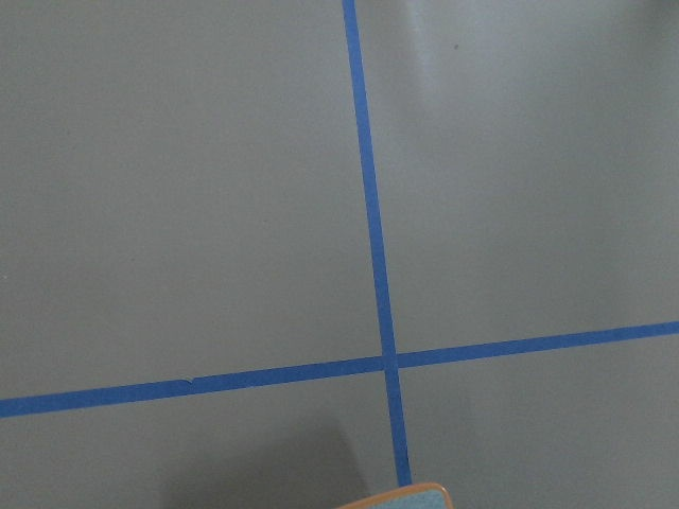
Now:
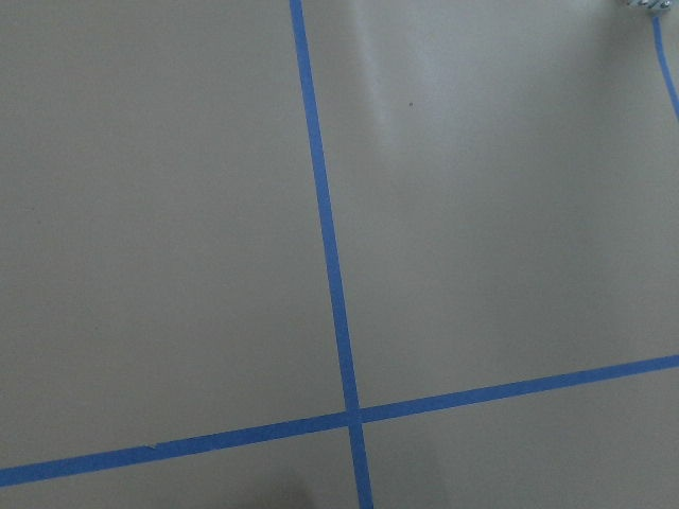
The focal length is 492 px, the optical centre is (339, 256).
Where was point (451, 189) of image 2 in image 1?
[494, 137]
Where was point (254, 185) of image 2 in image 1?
[294, 121]
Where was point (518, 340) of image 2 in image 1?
[555, 295]
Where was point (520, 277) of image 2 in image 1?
[560, 231]
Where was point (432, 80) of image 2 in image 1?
[479, 22]
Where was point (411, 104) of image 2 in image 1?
[456, 46]
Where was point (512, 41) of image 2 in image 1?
out of view
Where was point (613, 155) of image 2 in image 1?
[659, 112]
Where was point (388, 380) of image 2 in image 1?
[425, 327]
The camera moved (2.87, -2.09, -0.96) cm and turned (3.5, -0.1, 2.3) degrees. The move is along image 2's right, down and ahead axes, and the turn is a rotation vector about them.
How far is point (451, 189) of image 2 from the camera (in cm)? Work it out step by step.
In image 1: (494, 137)
Lens distortion: small
With the camera's turn undone = (494, 137) rotated by (-3.5, 0.1, -2.3) degrees = (489, 162)
Disparity in x = 489 - 451 = 38 px
Pixels from centre = 489 - 339 = 150 px
Depth = (focal length · move right - pixels from centre · move ahead) / disparity = (492 · 2.87 - 150 · (-0.96)) / 38 = (1412.04 - (-144)) / 38 = 1556.04 / 38 = 40.9 cm
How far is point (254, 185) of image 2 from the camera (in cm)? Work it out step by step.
In image 1: (294, 121)
Lens distortion: small
With the camera's turn undone = (294, 121) rotated by (-3.5, 0.1, -2.3) degrees = (291, 155)
Disparity in x = 291 - 254 = 37 px
Pixels from centre = 291 - 339 = -48 px
Depth = (focal length · move right - pixels from centre · move ahead) / disparity = (492 · 2.87 - (-48) · (-0.96)) / 37 = (1412.04 - 46.08) / 37 = 1365.96 / 37 = 36.9 cm
